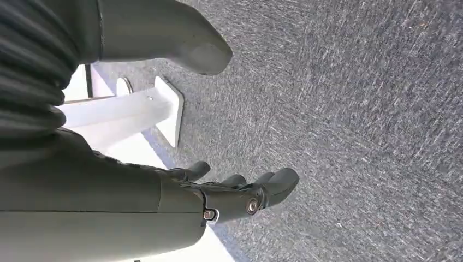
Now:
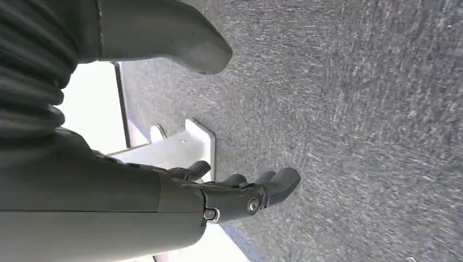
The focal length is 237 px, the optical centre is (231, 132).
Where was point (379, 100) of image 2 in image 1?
[340, 85]
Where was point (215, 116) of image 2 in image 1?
[187, 77]
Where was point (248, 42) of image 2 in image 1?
[229, 5]
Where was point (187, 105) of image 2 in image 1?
[158, 61]
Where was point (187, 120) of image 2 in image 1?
[157, 77]
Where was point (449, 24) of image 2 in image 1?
[410, 26]
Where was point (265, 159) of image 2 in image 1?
[230, 126]
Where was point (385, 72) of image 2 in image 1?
[350, 60]
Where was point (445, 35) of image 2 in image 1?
[405, 35]
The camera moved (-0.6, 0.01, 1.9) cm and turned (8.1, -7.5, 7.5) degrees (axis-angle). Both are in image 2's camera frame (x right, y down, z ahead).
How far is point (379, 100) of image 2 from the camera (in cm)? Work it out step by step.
In image 1: (340, 85)
Lens distortion: small
Without the rotation = (340, 85) rotated by (-8.1, 7.5, -7.5) degrees = (372, 101)
Parallax in x = 372 - 379 = -7 px, too small to triangulate
Estimated depth: about 52.6 cm
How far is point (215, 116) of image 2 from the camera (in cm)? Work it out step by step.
In image 1: (187, 77)
Lens distortion: small
Without the rotation = (187, 77) rotated by (-8.1, 7.5, -7.5) degrees = (215, 116)
Parallax in x = 215 - 215 = 0 px, too small to triangulate
Estimated depth: about 111.2 cm
